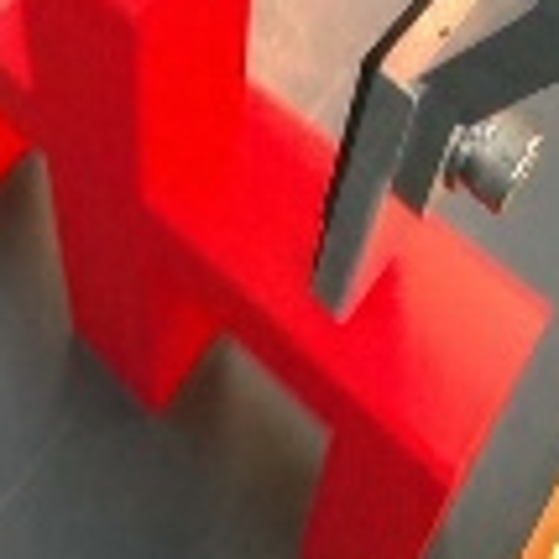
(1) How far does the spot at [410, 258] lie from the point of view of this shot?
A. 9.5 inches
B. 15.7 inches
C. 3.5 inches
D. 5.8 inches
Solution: D
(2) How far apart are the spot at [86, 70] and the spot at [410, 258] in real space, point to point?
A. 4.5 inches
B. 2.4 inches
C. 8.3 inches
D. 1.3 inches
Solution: B
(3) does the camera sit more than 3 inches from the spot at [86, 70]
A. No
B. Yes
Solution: B
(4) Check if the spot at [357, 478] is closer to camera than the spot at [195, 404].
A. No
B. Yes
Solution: B
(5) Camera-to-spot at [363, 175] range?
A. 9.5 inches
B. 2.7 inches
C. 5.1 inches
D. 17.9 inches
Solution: C
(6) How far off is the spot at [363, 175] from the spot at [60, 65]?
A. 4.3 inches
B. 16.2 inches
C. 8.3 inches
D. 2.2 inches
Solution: D
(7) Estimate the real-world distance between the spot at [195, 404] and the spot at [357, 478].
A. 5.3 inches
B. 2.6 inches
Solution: B
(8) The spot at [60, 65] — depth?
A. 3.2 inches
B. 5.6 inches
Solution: B
